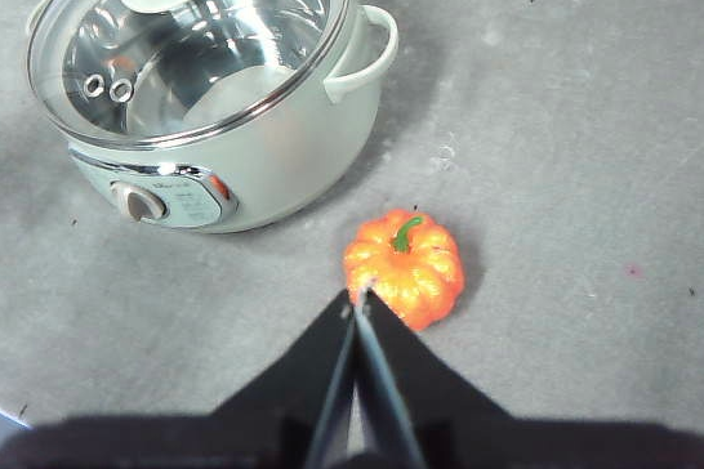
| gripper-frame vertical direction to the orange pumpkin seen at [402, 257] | down |
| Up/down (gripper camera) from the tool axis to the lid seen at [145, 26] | up |
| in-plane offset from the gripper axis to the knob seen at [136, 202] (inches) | left 5.9 and down 3.1 |
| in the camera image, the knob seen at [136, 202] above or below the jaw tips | above |
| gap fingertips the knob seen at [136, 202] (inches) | 12.0 |
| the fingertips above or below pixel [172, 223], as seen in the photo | below |
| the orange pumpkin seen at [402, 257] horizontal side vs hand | right |
